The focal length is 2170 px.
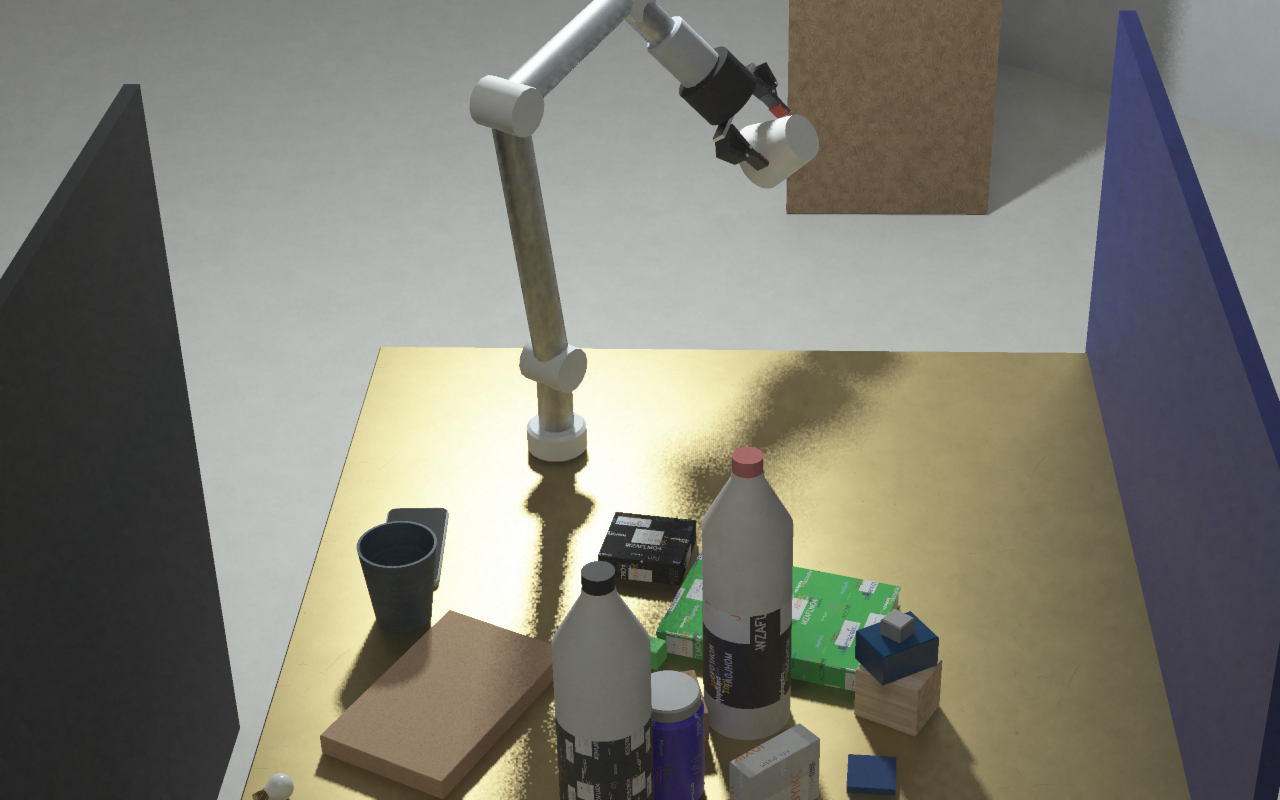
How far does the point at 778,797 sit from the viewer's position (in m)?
2.053

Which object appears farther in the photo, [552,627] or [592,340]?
[592,340]

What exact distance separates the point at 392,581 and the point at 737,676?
0.393 meters

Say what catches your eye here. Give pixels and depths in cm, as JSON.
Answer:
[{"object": "box", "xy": [649, 547], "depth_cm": 240.4}, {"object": "cup", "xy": [399, 574], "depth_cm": 227.0}]

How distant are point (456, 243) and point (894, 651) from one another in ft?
8.327

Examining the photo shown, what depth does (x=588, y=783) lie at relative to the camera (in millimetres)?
1967

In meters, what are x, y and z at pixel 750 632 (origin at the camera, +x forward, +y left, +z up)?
(2.097, -0.107, -0.224)

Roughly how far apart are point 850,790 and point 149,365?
3.670 ft

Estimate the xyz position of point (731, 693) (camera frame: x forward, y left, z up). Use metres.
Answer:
(2.142, -0.090, -0.289)

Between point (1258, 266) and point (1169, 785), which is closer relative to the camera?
point (1169, 785)

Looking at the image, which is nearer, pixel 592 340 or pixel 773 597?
pixel 773 597

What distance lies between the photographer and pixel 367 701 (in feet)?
7.208

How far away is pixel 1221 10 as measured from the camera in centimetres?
479.8

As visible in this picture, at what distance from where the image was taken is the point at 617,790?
1.969m

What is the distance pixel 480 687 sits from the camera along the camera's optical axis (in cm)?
221.2

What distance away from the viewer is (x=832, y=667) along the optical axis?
2.223 metres

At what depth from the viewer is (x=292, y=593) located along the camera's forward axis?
11.493 feet

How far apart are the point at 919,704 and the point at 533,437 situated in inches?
25.72
